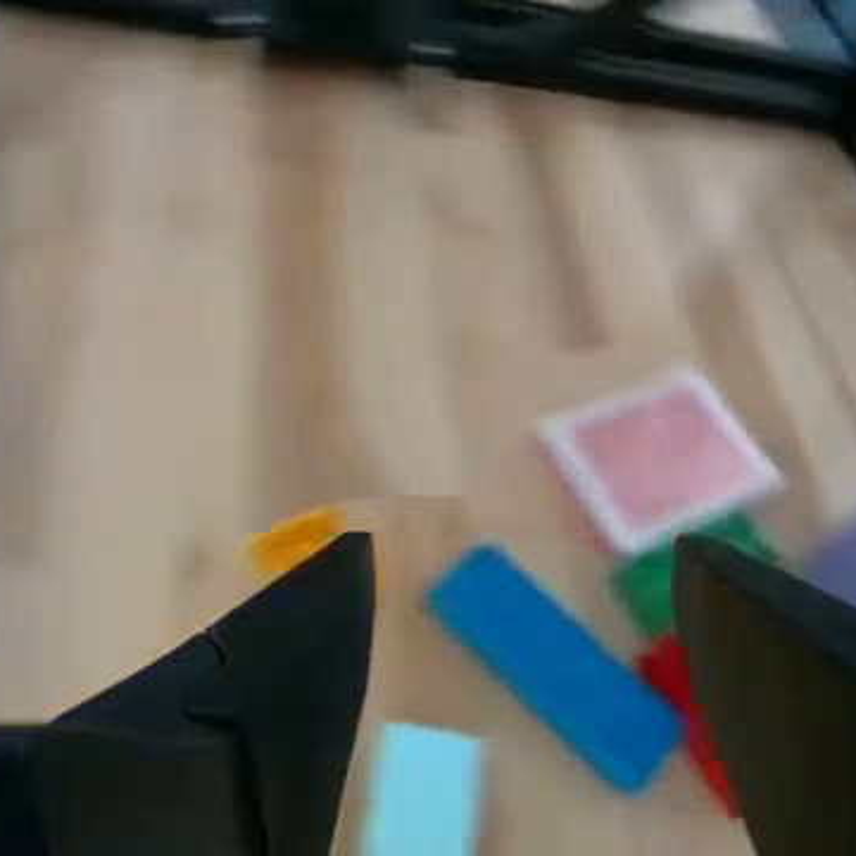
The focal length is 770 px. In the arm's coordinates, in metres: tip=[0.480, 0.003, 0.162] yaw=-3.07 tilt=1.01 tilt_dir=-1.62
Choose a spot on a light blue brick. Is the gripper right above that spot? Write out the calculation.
Light blue brick: at (419, 785)
Going straight down, the gripper lands at: (406, 805)
Gap right in the image ≈ 0.003 m
Gap up in the image ≈ 0.006 m
Image right, in the arm's axes = (cos(yaw), sin(yaw)) = (cos(-3.07), sin(-3.07)) = (-0.997, -0.072)
Image up, in the arm's axes = (-sin(yaw), cos(yaw)) = (0.072, -0.997)
Move = gap right × image right + gap up × image up = 0.003 × (-0.997, -0.072) + 0.006 × (0.072, -0.997) = (-0.003, -0.006) m
Goal = tip + move = (0.480, 0.003) + (-0.003, -0.006) = (0.477, -0.003) m
Length of the move = √((-0.003)² + (-0.006)²) = 0.007 m
Lined up (within 0.02 m)? 0.007 < 0.02, so yes
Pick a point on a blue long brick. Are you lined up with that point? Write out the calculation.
Blue long brick: at (555, 666)
Going straight down, the gripper lands at: (406, 805)
Gap right in the image ≈ 0.051 m
Gap up in the image ≈ 0.049 m
Image right, in the arm's axes = (cos(yaw), sin(yaw)) = (cos(-3.07), sin(-3.07)) = (-0.997, -0.072)
Image up, in the arm's axes = (-sin(yaw), cos(yaw)) = (0.072, -0.997)
Move = gap right × image right + gap up × image up = 0.051 × (-0.997, -0.072) + 0.049 × (0.072, -0.997) = (-0.047, -0.053) m
Goal = tip + move = (0.480, 0.003) + (-0.047, -0.053) = (0.433, -0.050) m
Length of the move = √((-0.047)² + (-0.053)²) = 0.071 m
Lined up (within 0.02 m)? 0.071 ≥ 0.02, so no
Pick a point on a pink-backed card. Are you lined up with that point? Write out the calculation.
Pink-backed card: at (657, 452)
Going straight down, the gripper lands at: (406, 805)
Gap right in the image ≈ 0.099 m
Gap up in the image ≈ 0.140 m
Image right, in the arm's axes = (cos(yaw), sin(yaw)) = (cos(-3.07), sin(-3.07)) = (-0.997, -0.072)
Image up, in the arm's axes = (-sin(yaw), cos(yaw)) = (0.072, -0.997)
Move = gap right × image right + gap up × image up = 0.099 × (-0.997, -0.072) + 0.140 × (0.072, -0.997) = (-0.089, -0.147) m
Goal = tip + move = (0.480, 0.003) + (-0.089, -0.147) = (0.391, -0.144) m
Length of the move = √((-0.089)² + (-0.147)²) = 0.172 m
Lined up (within 0.02 m)? 0.172 ≥ 0.02, so no
